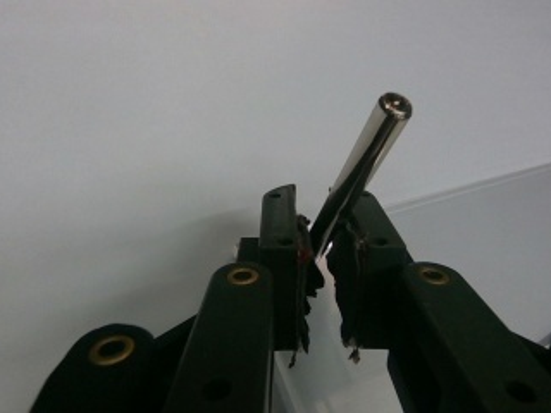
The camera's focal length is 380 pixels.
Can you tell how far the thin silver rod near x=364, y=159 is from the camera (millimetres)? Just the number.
74
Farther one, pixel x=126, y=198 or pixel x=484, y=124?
pixel x=484, y=124
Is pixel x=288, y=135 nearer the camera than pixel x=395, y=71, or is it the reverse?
pixel x=288, y=135
